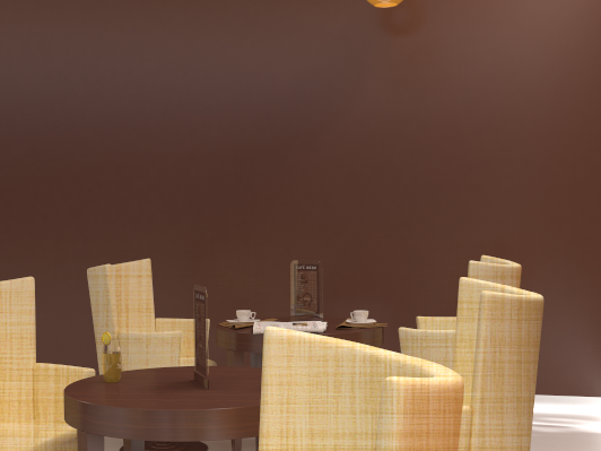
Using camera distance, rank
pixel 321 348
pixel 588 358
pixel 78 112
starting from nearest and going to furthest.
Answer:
pixel 321 348
pixel 588 358
pixel 78 112

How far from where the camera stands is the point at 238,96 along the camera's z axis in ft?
22.1

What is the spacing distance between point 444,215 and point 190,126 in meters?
1.79

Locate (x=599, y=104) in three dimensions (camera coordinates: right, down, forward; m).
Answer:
(1.84, -0.75, 6.33)

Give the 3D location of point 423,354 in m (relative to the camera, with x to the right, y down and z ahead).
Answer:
(0.60, 0.64, 5.01)

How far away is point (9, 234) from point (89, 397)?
387cm

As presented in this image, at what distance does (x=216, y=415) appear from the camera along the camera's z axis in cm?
294

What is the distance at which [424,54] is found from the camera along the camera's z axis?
6.55 m

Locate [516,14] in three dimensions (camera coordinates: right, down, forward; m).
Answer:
(1.36, -1.33, 6.43)

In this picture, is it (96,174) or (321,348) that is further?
(96,174)

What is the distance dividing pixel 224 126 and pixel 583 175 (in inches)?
91.7

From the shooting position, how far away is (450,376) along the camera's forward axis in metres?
1.52

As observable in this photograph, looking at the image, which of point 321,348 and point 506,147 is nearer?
point 321,348

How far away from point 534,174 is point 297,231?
156 centimetres

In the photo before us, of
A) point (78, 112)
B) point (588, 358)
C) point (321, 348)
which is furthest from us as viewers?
point (78, 112)

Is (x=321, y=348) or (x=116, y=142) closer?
(x=321, y=348)

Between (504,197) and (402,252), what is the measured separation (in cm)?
73

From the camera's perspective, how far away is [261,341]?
484 centimetres

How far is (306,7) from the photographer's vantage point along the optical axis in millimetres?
6677

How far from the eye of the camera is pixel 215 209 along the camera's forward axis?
22.2 feet

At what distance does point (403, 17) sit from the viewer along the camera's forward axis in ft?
21.6

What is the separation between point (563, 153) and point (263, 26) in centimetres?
210

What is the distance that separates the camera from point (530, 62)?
6414 mm
